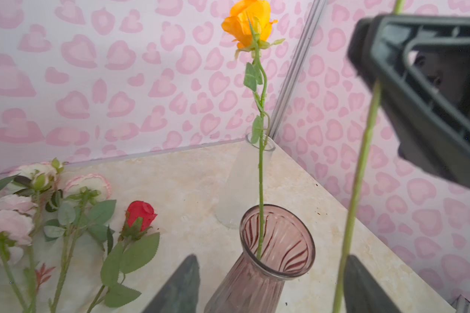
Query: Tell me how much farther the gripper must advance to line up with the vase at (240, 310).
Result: 0.128m.
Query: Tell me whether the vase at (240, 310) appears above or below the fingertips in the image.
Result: Below.
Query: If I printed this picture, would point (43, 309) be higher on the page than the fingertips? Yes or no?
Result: No.
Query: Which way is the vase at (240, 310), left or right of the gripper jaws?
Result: Left.
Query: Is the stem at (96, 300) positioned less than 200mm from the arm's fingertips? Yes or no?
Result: No.
